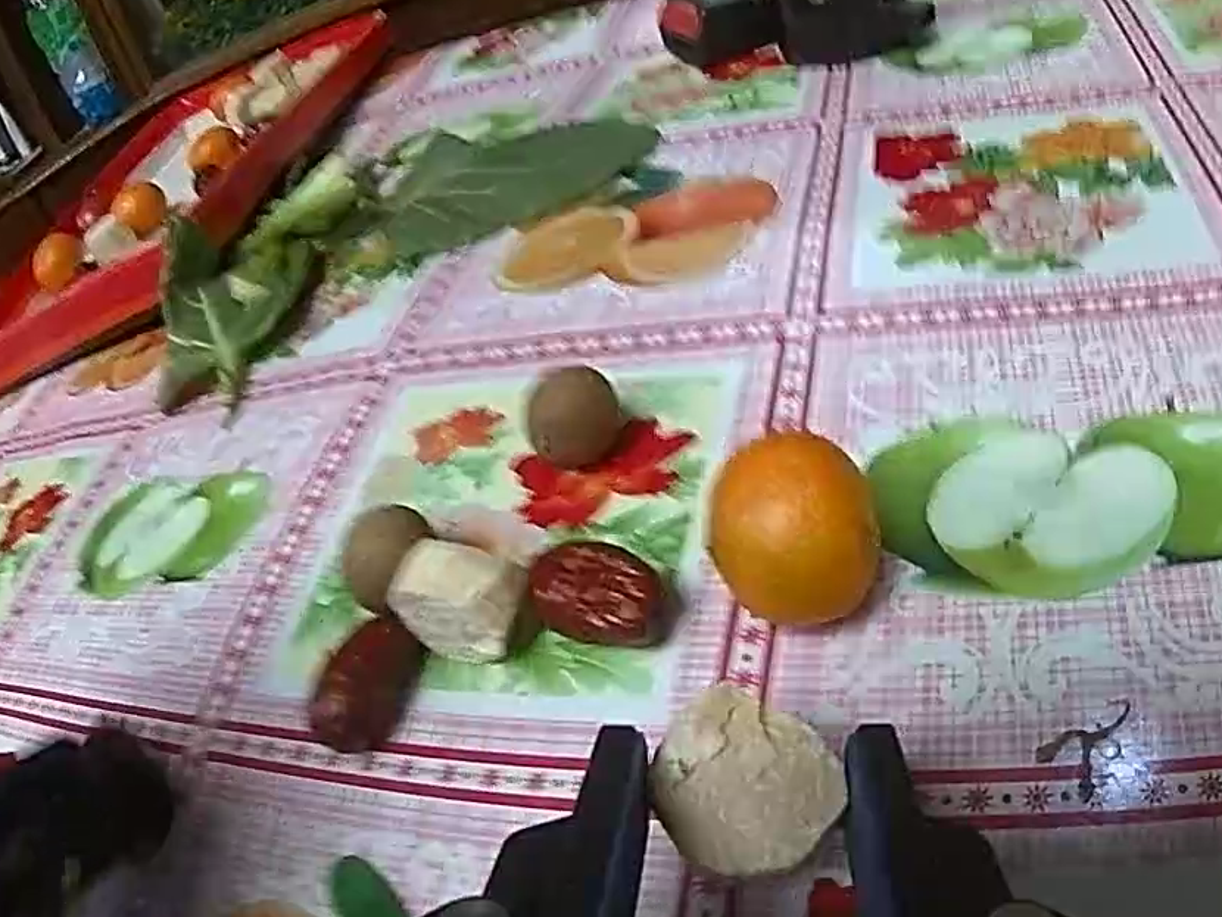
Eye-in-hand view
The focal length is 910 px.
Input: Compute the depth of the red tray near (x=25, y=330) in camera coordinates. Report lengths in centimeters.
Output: 32.7 cm.
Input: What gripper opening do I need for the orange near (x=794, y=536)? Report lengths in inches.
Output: About 1.1 in across.
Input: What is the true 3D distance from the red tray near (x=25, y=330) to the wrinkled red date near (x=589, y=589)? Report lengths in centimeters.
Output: They're about 37.1 cm apart.
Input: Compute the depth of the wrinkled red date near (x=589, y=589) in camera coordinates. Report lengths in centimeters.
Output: 15.8 cm, roughly.
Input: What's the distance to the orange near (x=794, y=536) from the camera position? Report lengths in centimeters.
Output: Close to 14.2 cm.
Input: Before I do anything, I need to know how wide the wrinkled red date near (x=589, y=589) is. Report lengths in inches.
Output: I'd estimate 1.0 in.
